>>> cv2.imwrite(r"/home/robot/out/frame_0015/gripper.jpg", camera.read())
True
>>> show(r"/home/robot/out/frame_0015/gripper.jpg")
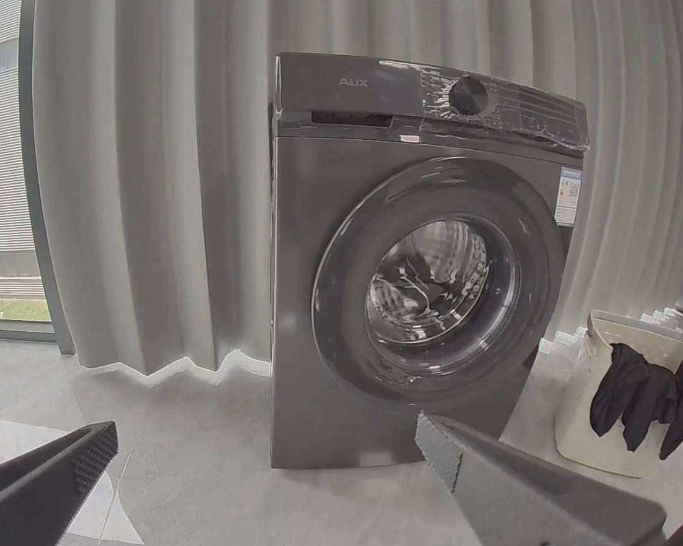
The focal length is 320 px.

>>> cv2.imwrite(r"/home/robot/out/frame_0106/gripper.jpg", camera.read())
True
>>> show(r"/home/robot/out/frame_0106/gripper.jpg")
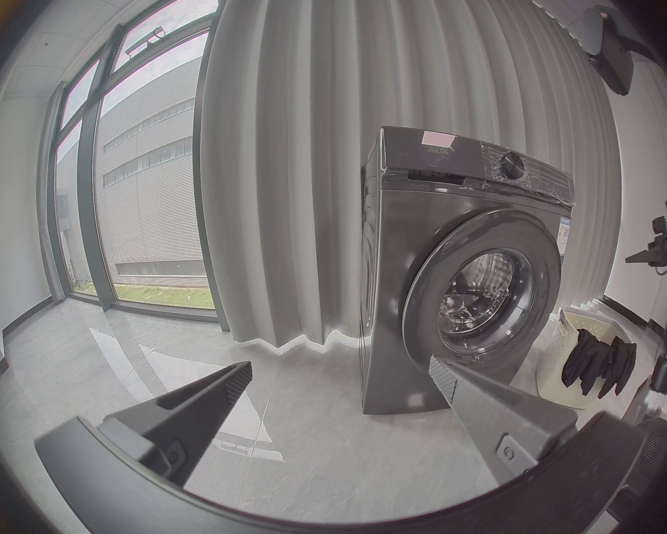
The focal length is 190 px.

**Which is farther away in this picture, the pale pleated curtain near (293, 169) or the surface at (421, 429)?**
the pale pleated curtain near (293, 169)

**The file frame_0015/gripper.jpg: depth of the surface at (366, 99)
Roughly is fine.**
434 mm

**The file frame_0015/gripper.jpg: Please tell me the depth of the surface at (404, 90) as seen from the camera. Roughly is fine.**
443 mm

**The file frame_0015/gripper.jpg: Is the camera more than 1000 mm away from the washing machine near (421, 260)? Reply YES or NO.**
NO

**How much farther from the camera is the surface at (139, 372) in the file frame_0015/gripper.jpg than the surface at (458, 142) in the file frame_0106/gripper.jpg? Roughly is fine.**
623 mm

